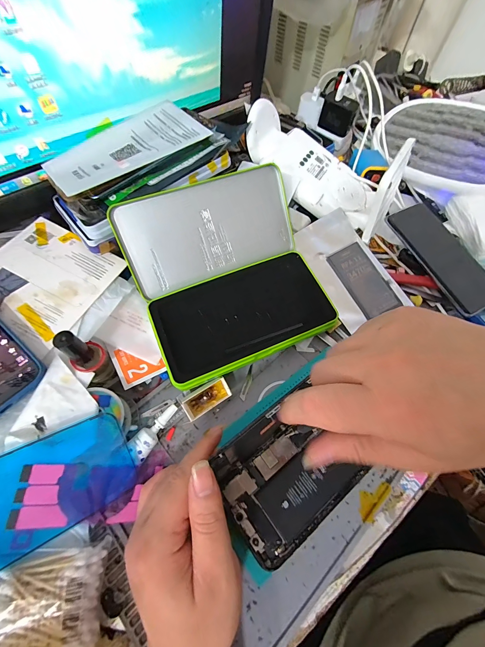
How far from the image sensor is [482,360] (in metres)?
0.13

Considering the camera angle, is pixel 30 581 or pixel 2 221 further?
pixel 2 221

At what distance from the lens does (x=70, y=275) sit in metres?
0.29

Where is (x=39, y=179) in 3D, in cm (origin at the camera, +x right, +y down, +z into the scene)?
(-22.6, -16.0, 30.3)

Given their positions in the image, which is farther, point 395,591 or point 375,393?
point 395,591

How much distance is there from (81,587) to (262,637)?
139 mm

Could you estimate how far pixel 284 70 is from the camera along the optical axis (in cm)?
51.7

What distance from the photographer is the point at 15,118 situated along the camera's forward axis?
25.5cm

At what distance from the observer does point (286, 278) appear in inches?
12.43

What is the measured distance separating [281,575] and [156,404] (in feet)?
0.59

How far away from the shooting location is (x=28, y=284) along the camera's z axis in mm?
281

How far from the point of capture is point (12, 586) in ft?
0.61

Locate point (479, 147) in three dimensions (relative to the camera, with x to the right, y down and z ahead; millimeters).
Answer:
(343, -255, 394)

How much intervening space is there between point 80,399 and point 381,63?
786mm

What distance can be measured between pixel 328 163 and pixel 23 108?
33.6 centimetres

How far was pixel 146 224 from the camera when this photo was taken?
0.931 ft

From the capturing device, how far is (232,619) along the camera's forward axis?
0.17 metres

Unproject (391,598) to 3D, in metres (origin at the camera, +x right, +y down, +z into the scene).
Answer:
(0.182, 0.336, 0.332)

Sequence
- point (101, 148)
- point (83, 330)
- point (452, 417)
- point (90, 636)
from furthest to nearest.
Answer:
point (101, 148)
point (83, 330)
point (90, 636)
point (452, 417)

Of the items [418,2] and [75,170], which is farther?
[418,2]

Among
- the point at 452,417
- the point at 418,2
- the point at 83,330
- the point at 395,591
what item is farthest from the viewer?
the point at 418,2

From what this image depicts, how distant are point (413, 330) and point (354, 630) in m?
0.41

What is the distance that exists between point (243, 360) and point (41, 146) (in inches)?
12.01
